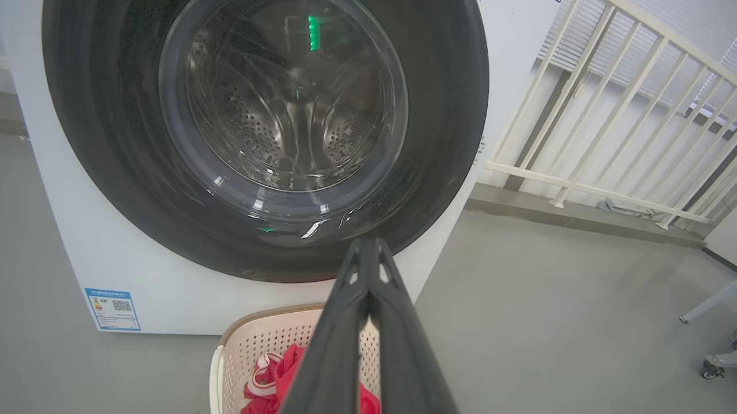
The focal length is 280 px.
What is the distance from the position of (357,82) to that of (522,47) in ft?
0.643

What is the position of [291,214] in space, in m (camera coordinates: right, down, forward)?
(-0.117, -0.009, 0.428)

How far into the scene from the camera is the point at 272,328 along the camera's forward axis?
472 millimetres

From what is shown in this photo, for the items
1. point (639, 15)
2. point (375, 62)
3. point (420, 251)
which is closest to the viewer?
point (375, 62)

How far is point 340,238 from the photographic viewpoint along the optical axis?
44.0 cm

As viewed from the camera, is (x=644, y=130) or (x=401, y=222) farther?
(x=644, y=130)

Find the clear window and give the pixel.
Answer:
(282, 98)

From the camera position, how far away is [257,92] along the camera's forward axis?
1.158 ft

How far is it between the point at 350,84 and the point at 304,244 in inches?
9.29

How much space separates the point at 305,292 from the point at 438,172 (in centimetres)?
30.9

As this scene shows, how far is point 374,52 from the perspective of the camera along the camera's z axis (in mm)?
327

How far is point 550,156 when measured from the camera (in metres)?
1.431

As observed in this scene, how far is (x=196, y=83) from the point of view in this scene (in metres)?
0.315

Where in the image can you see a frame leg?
(710,367)

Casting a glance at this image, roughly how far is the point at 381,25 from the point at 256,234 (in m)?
0.314

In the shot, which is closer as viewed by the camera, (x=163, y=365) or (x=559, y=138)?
(x=163, y=365)

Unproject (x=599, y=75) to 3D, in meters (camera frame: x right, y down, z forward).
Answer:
(1.006, -0.637, 1.185)

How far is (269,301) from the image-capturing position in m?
0.512

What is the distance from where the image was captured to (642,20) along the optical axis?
3.342 ft
